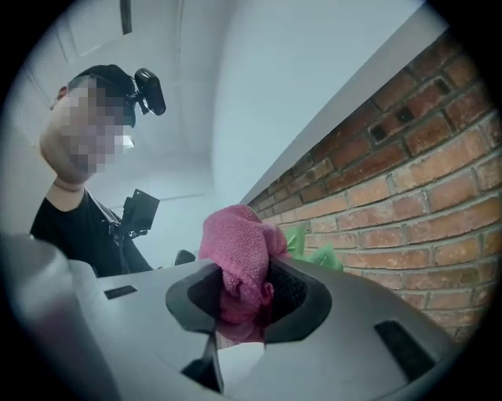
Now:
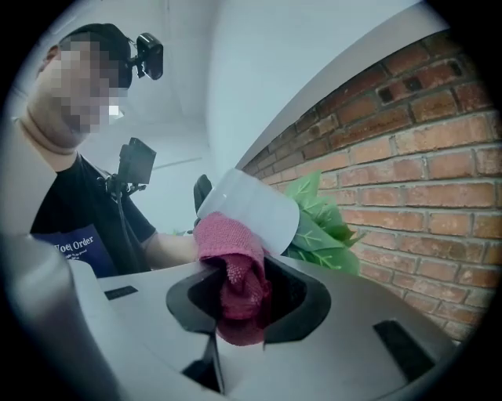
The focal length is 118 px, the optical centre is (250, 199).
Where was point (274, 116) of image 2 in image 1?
[269, 165]
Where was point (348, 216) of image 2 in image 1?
[351, 260]
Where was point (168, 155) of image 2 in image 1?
[173, 189]
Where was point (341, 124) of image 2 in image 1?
[336, 168]
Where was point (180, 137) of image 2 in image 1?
[186, 173]
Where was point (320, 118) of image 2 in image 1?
[315, 163]
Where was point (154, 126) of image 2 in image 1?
[163, 160]
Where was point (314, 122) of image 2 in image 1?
[310, 167]
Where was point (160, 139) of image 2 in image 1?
[166, 174]
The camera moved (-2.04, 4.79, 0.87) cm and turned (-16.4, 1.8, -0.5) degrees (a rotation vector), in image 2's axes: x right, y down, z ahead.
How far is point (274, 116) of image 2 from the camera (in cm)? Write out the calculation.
Match in image 1: (269, 165)
Lens distortion: too large to triangulate
Estimated depth ≈ 33.0 cm
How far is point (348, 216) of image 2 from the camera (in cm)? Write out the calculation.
Match in image 1: (351, 260)
Lens distortion: too large to triangulate
Estimated depth ≈ 32.3 cm
